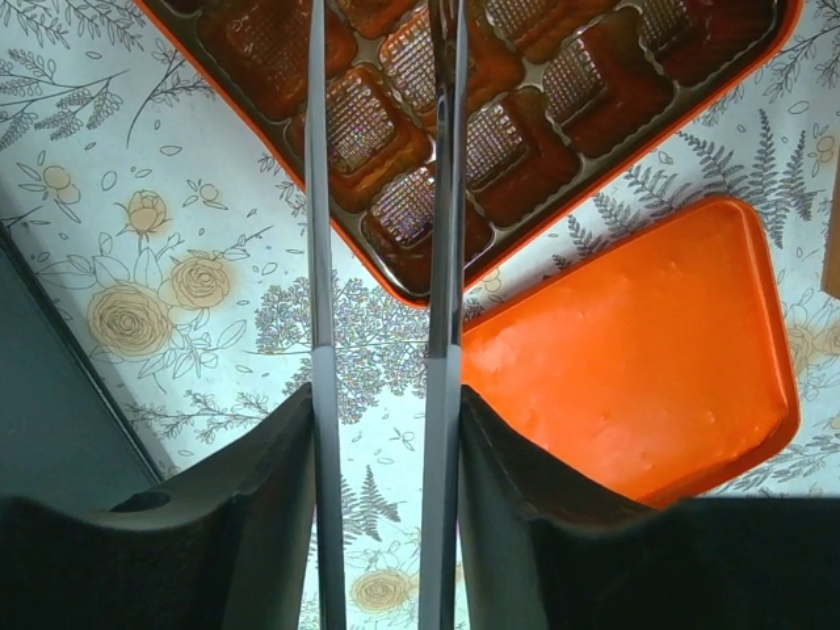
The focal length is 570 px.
The orange lid @ (x=631, y=364) and the tray @ (x=596, y=71) differ in distance from the gripper's fingertips, and the closer object is the tray.
the long metal tweezers @ (x=330, y=508) is the destination; in depth from the camera, the orange lid @ (x=631, y=364) goes closer
The long metal tweezers @ (x=330, y=508) is placed, relative to the tray @ (x=596, y=71), to the left in this shot.
For the long metal tweezers @ (x=330, y=508) versus the tray @ (x=596, y=71) in the camera frame, the vertical direction is down.
